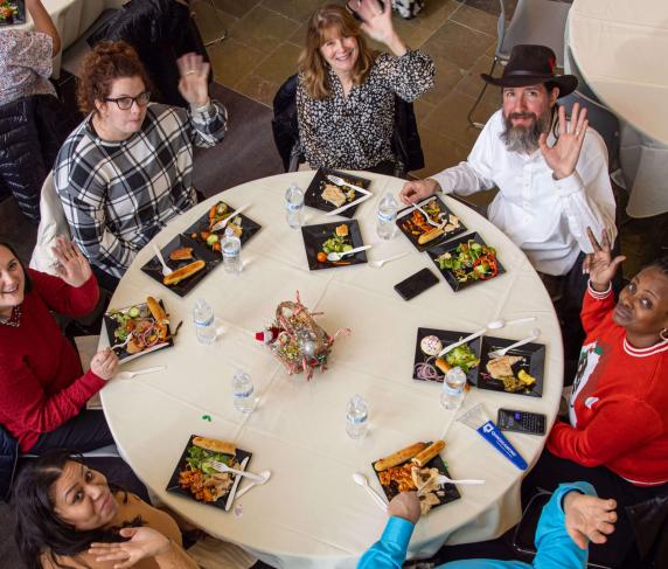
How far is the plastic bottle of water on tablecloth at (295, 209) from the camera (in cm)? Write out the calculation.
Edge pixels: (294, 184), (294, 228)
Actual size ≈ 17.8 cm
Size in the image = 228 - 184 = 44 px
Focal length ≈ 690 px
Depth = focal length * actual size / size in the image = 690 * 17.8 / 44 = 279.1 cm
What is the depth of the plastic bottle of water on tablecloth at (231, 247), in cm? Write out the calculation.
Edge pixels: (229, 227), (233, 272)
Actual size ≈ 17.2 cm
Size in the image = sqrt((233 - 229)^2 + (272 - 227)^2) = 45 px
Depth = focal length * actual size / size in the image = 690 * 17.2 / 45 = 263.7 cm
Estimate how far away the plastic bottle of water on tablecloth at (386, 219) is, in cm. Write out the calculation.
Edge pixels: (387, 193), (386, 239)
Actual size ≈ 18.4 cm
Size in the image = sqrt((387 - 386)^2 + (239 - 193)^2) = 46 px
Depth = focal length * actual size / size in the image = 690 * 18.4 / 46 = 276.0 cm
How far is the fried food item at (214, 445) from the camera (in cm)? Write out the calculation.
Edge pixels: (192, 440), (236, 449)
Actual size ≈ 14.2 cm
Size in the image = sqrt((236 - 192)^2 + (449 - 440)^2) = 45 px
Depth = focal length * actual size / size in the image = 690 * 14.2 / 45 = 217.7 cm
